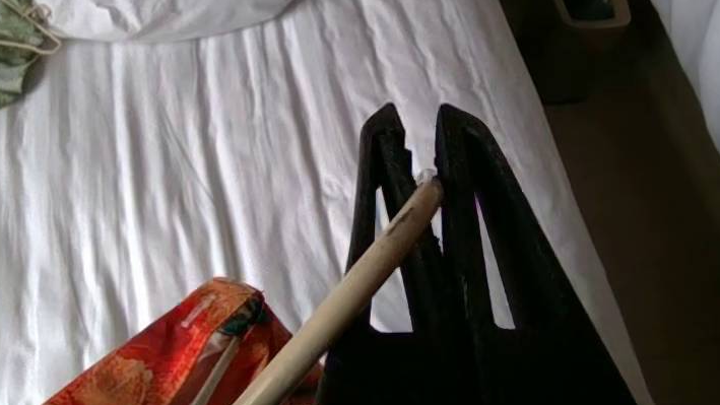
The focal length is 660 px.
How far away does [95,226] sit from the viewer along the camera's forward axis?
32.60 inches

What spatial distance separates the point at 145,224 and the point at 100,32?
28.4 centimetres

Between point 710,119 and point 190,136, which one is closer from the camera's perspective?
point 190,136

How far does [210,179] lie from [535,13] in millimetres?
929

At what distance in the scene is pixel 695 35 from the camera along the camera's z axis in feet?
4.10

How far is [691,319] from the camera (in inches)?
56.19

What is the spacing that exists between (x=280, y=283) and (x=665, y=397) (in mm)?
963

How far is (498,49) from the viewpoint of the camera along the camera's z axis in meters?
0.98

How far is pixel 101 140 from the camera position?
880mm

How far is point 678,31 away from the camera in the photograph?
130.5 cm

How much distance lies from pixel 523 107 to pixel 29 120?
68.0cm

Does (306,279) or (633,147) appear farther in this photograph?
(633,147)

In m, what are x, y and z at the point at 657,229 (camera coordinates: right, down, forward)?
(0.685, 0.062, 1.513)

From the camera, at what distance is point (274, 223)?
839 millimetres

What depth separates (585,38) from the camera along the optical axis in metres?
1.38

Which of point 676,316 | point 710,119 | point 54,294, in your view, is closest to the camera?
point 54,294

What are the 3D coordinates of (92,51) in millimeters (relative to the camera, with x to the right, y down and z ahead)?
(-384, -218, 942)
